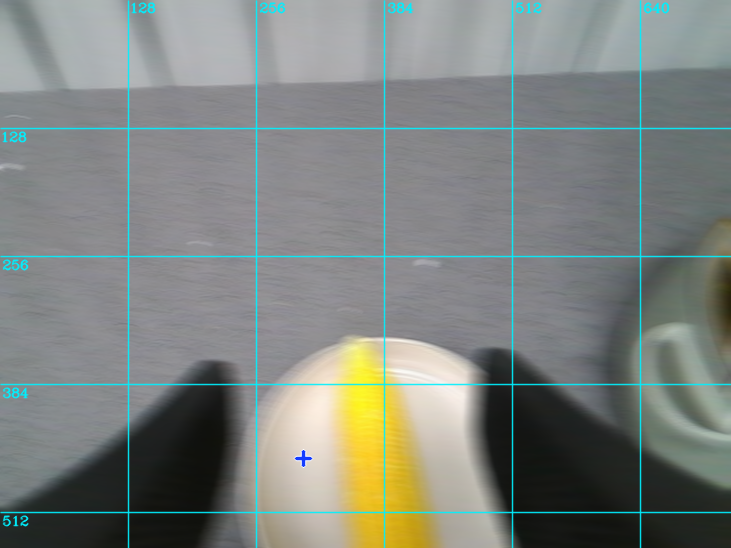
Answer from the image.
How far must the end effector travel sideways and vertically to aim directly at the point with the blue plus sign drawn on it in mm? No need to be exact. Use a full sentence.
The gripper is lined up with the point with the blue plus sign drawn on it once it moves 33 mm to the left and 218 mm down.

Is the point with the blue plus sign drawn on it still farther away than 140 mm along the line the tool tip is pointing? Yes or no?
Yes

